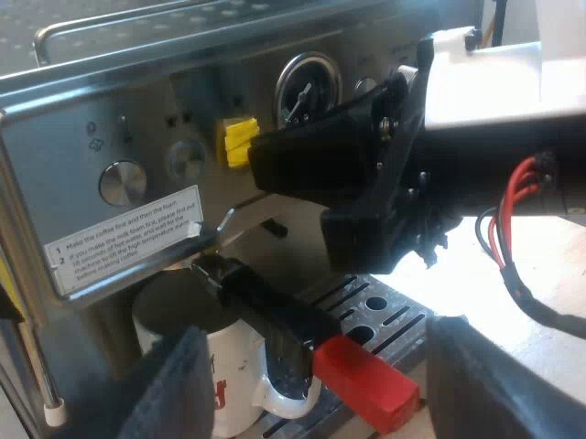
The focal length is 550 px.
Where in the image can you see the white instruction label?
(118, 240)
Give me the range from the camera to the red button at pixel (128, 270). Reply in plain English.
There isn't a red button in this view.
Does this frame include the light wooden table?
yes
